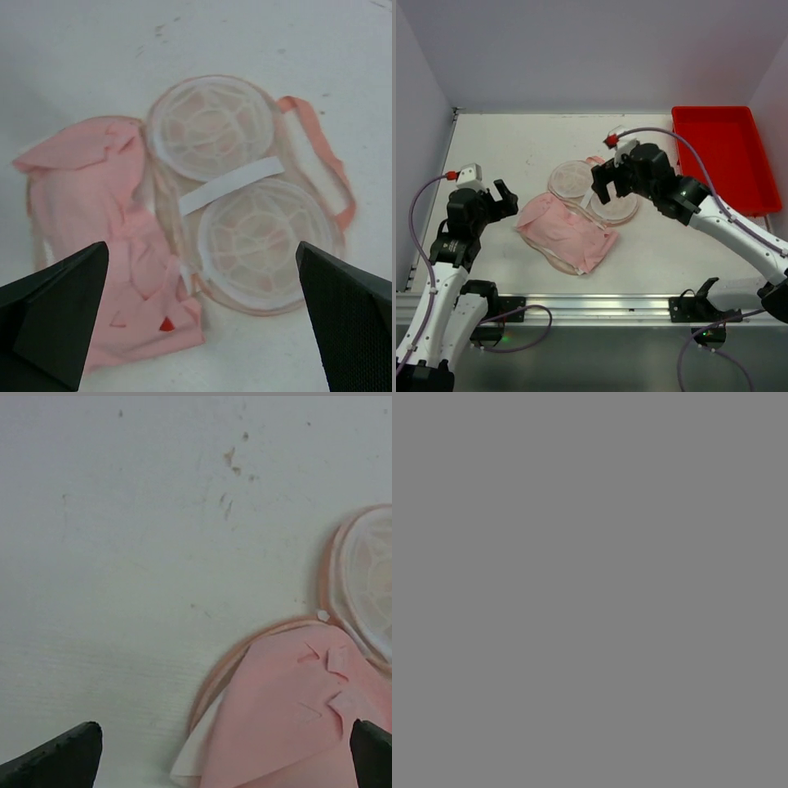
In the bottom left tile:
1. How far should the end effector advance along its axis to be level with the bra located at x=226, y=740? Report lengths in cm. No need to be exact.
6
